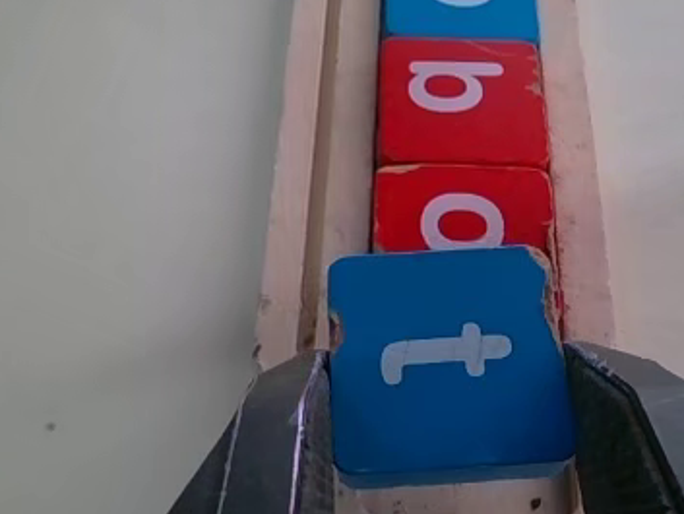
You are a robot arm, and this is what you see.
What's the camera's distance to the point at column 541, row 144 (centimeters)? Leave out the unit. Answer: 13.7
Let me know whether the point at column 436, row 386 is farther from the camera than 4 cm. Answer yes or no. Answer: yes
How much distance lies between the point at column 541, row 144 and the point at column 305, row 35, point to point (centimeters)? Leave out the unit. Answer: 5.7
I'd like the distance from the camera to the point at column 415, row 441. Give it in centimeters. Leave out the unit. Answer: 9.1
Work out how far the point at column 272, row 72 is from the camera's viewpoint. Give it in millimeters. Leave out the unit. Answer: 165
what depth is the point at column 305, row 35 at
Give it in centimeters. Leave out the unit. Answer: 16.4
